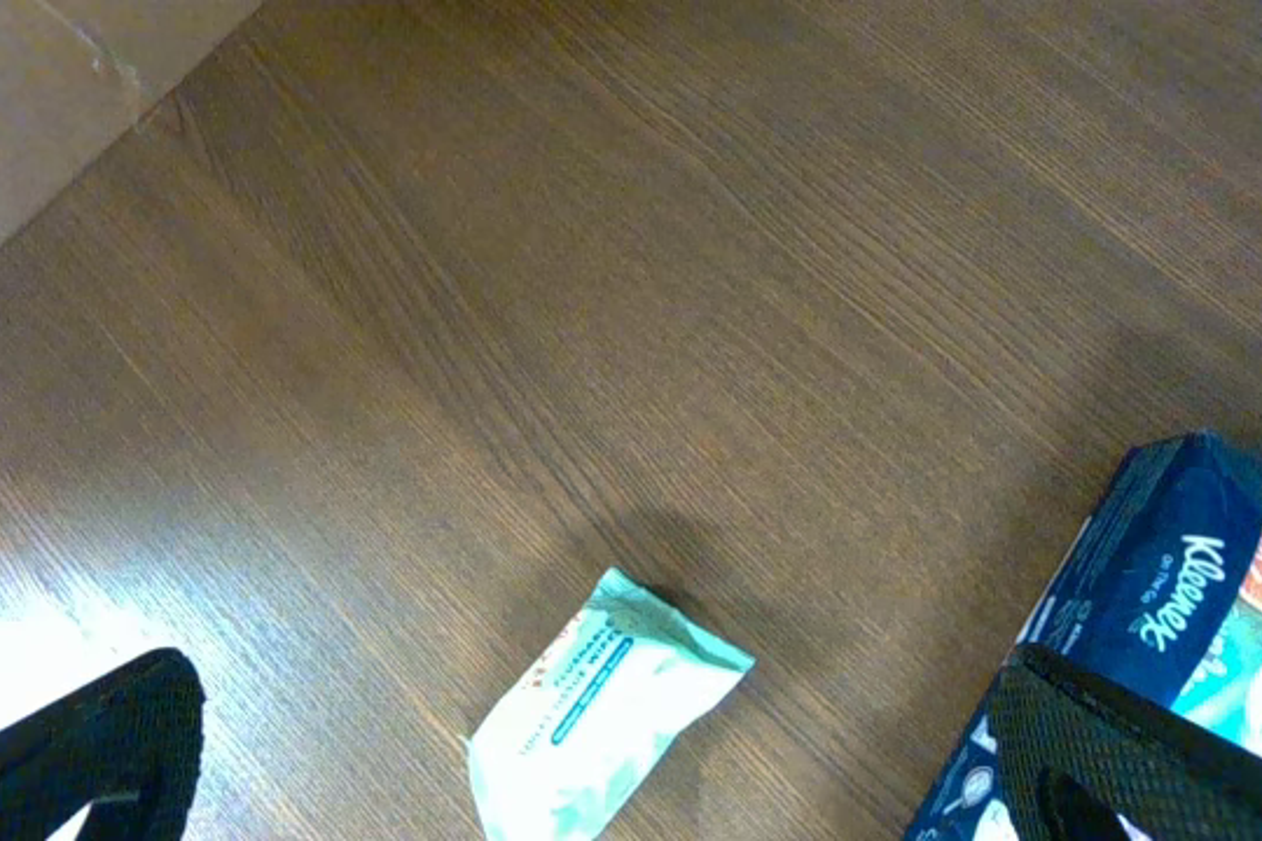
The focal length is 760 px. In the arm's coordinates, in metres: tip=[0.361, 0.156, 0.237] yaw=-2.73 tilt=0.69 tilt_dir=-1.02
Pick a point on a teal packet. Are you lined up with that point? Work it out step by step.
Teal packet: at (632, 673)
Where the gripper would land if lowered straight down: (679, 628)
Gap right in the picture ≈ -0.018 m
Gap up in the picture ≈ -0.017 m
Picture right, in the arm's axes = (cos(yaw), sin(yaw)) = (cos(-2.73), sin(-2.73)) = (-0.916, -0.400)
Picture up, in the arm's axes = (-sin(yaw), cos(yaw)) = (0.400, -0.916)
Move = gap right × picture right + gap up × picture up = -0.018 × (-0.916, -0.400) + (-0.017) × (0.400, -0.916) = (0.010, 0.023) m
New position = tip + move = (0.361, 0.156) + (0.010, 0.023) = (0.371, 0.179) m
Distance to move = √(0.010² + 0.023²) = 0.025 m
Lined up (within 0.02 m)? 0.025 ≥ 0.02, so no
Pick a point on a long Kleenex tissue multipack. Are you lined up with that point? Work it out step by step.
Long Kleenex tissue multipack: at (1202, 603)
Where the gripper would land if lowered straight down: (679, 628)
Gap right in the picture ≈ 0.180 m
Gap up in the picture ≈ 0.011 m
Picture right, in the arm's axes = (cos(yaw), sin(yaw)) = (cos(-2.73), sin(-2.73)) = (-0.916, -0.400)
Picture up, in the arm's axes = (-sin(yaw), cos(yaw)) = (0.400, -0.916)
Move = gap right × picture right + gap up × picture up = 0.180 × (-0.916, -0.400) + 0.011 × (0.400, -0.916) = (-0.160, -0.082) m
New position = tip + move = (0.361, 0.156) + (-0.160, -0.082) = (0.201, 0.074) m
Distance to move = √((-0.160)² + (-0.082)²) = 0.180 m
Lined up (within 0.02 m)? 0.180 ≥ 0.02, so no
